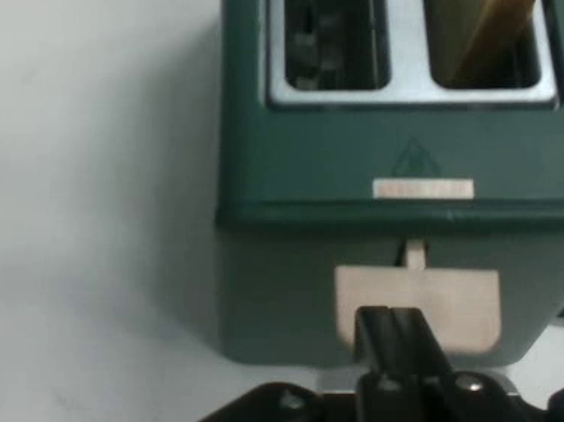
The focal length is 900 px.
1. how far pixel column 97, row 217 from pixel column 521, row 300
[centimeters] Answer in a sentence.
From pixel column 97, row 217 to pixel column 521, row 300 it is 22cm.
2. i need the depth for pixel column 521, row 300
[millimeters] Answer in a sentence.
The z-distance from the camera to pixel column 521, row 300 is 334mm.
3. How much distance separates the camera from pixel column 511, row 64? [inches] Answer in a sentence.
From where the picture was taken, pixel column 511, row 64 is about 13in away.
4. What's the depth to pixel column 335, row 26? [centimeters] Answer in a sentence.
Looking through the camera, pixel column 335, row 26 is about 41cm away.
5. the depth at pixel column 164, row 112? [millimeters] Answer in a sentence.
Along the camera's viewing axis, pixel column 164, row 112 is 481mm out.
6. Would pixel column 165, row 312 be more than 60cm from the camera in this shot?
No.
